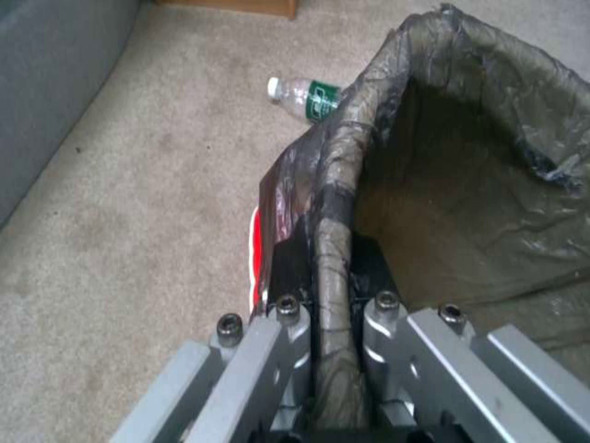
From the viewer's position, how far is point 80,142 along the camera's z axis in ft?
1.901

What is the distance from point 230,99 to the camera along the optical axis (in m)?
0.642

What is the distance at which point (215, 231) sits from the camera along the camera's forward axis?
19.61 inches

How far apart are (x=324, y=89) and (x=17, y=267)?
1.836ft

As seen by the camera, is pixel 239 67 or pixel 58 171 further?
pixel 239 67

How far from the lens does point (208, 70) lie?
2.258 feet

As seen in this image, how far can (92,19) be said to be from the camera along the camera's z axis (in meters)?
0.591

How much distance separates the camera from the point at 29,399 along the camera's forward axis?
15.12 inches

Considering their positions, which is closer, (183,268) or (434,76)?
(434,76)

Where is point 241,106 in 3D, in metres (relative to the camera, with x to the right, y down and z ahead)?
(-0.114, -0.183, 0.635)

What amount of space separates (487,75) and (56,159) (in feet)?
2.216

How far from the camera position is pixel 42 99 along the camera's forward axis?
50.7 cm

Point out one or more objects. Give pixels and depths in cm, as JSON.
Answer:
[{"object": "small plastic bottle", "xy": [304, 96], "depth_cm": 61.0}]

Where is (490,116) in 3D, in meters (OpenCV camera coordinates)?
(0.112, -0.046, 0.175)

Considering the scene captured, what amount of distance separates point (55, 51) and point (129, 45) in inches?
9.19

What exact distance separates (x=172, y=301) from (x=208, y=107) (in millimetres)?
323

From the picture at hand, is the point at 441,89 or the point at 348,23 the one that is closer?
the point at 441,89

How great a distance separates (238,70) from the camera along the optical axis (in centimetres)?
69.1
